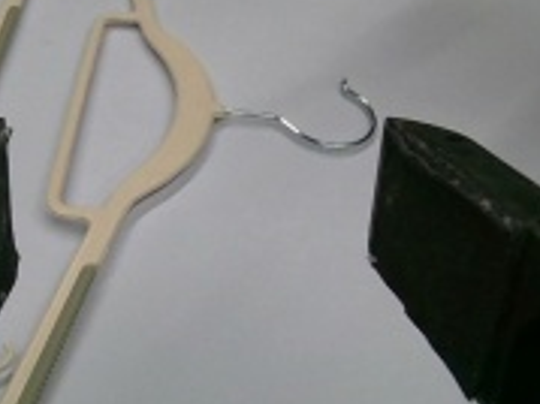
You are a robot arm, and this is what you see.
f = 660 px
(1) In terms of distance to the camera, which is greater: point (x=339, y=119) or point (x=67, y=309)?
Solution: Point (x=339, y=119).
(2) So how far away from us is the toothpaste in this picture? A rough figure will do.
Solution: This photo doesn't show any toothpaste.
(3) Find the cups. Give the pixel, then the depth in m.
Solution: I can't spot any cups.
